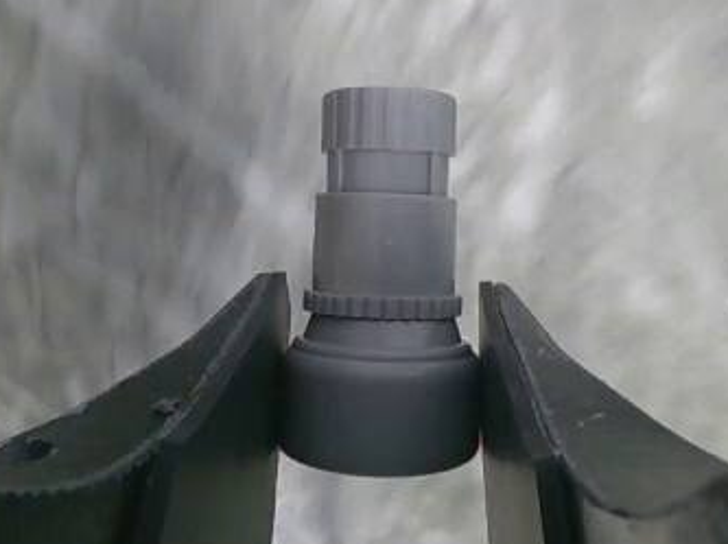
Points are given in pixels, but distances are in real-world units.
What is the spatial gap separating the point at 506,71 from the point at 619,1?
0.055m

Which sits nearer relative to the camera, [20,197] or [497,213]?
[20,197]

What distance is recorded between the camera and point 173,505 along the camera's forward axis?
77 millimetres

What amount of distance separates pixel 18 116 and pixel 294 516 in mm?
121

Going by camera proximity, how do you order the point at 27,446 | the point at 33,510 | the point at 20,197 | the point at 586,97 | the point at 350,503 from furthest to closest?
the point at 586,97
the point at 350,503
the point at 20,197
the point at 27,446
the point at 33,510

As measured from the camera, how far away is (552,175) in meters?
0.265

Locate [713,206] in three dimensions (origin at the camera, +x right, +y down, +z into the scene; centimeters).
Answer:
(12.3, -2.3, 29.3)

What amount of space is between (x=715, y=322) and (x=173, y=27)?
0.666 ft

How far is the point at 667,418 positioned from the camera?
28.3cm

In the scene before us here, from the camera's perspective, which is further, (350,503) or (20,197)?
(350,503)

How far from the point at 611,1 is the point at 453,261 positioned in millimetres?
180

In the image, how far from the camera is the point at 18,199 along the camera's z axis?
0.204 meters

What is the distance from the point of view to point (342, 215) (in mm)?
129

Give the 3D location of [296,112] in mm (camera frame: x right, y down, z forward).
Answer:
(-18, -43, 231)

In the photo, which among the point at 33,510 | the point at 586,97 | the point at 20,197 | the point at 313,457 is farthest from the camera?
the point at 586,97

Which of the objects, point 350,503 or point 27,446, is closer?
point 27,446

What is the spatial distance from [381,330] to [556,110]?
0.163m

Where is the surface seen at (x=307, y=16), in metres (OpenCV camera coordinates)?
(-0.016, -0.071, 0.233)

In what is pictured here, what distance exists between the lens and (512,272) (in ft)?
0.848

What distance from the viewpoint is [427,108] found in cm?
13.0

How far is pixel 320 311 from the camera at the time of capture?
0.425 feet

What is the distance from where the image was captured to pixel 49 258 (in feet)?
0.678

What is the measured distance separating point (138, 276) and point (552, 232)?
0.410ft
